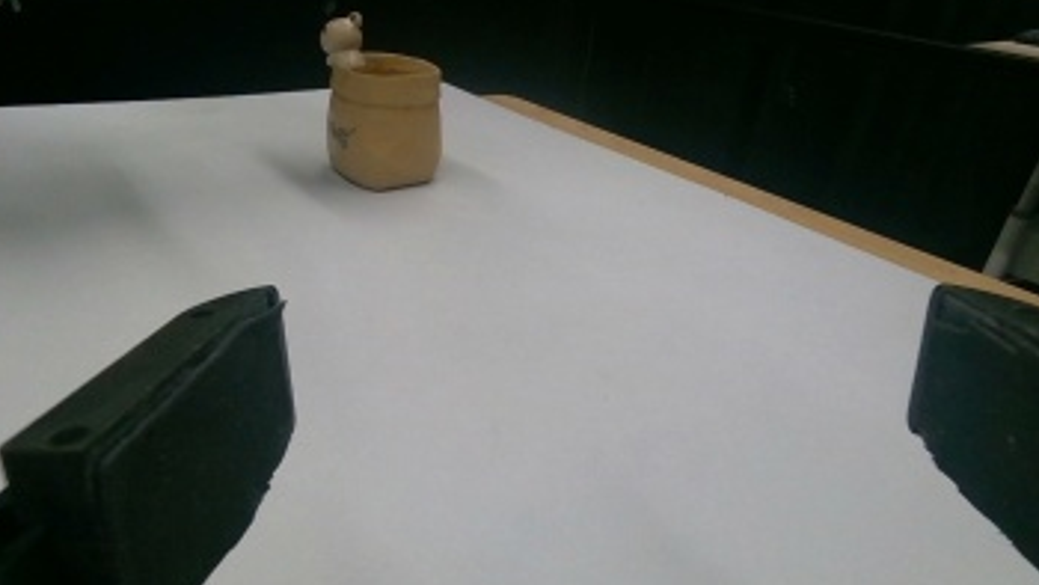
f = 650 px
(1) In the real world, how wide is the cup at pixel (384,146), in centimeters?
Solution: roughly 7.2 cm
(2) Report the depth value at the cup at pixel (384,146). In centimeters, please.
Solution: roughly 42.3 cm
